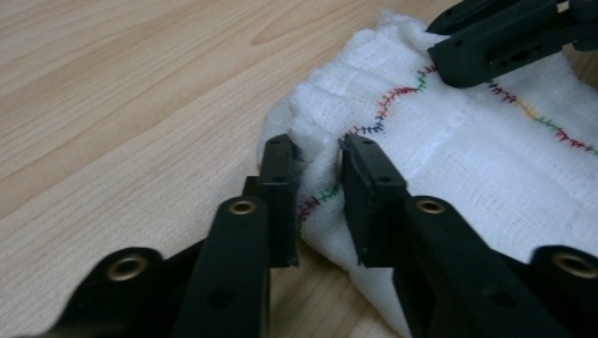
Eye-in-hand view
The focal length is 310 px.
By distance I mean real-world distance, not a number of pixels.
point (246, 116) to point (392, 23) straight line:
3.0 inches
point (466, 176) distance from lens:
3.7 inches
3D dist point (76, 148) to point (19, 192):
0.9 inches
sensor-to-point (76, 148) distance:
4.3 inches
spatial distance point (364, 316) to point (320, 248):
1.1 inches
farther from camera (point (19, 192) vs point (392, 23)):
point (392, 23)
